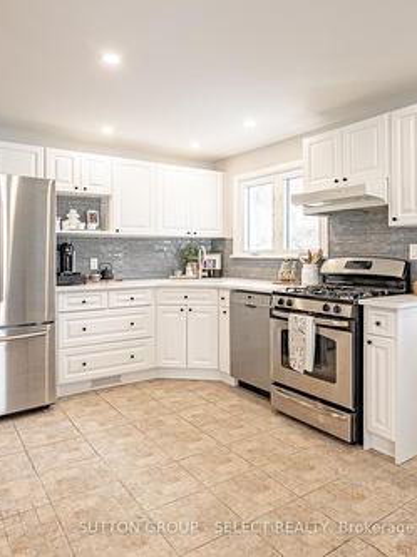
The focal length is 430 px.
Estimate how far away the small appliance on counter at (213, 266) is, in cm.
528.5
